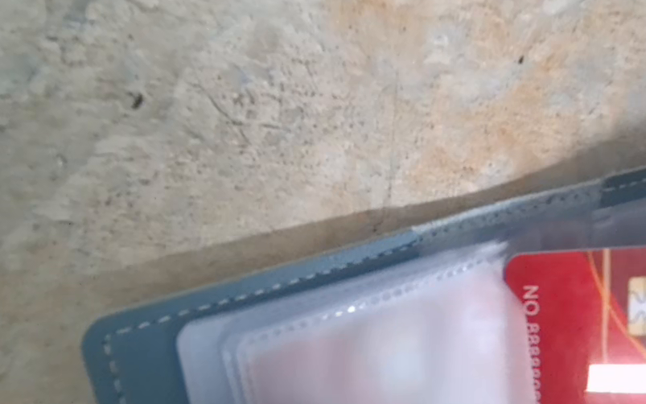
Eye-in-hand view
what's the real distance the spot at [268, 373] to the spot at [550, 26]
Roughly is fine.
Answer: 9 centimetres
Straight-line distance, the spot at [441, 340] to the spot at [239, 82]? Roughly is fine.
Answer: 6 centimetres
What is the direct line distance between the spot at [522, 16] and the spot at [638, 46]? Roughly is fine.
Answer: 3 centimetres
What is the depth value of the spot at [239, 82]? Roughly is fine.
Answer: 10 centimetres
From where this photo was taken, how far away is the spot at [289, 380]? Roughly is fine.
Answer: 10 centimetres
